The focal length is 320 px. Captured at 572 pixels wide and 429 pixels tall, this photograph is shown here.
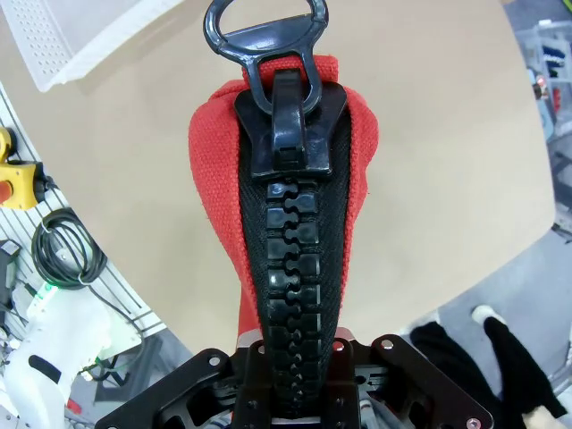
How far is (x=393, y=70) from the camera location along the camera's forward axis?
1.018 ft

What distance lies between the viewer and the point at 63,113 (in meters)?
0.30

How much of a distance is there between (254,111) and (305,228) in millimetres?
36

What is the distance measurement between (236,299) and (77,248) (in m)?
0.32

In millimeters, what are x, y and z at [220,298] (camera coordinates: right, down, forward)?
(-84, 99, 401)

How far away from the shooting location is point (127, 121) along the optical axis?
0.31m

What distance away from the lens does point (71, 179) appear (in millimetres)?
328

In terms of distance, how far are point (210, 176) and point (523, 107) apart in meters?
0.44

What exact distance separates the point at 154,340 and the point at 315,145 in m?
0.64

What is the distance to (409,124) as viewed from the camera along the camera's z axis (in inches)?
13.15

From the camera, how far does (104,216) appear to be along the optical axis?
0.35 m

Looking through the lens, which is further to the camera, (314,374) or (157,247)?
(157,247)

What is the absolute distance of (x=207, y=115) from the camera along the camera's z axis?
0.296 feet

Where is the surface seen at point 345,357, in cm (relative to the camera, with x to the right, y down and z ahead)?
(1.9, 4.4, 9.7)

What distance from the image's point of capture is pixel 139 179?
1.104 ft

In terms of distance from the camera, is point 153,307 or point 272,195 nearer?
point 272,195

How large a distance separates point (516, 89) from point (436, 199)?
0.19m

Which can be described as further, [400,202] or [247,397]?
[400,202]

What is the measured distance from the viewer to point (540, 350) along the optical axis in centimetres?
186.5

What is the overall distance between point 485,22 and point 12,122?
0.74m

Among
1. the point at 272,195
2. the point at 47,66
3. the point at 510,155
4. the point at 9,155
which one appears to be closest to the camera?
the point at 272,195

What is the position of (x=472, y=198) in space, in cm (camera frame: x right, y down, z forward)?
(24.1, -2.9, 37.3)

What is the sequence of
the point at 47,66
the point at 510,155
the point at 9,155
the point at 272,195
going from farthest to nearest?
the point at 9,155
the point at 510,155
the point at 47,66
the point at 272,195
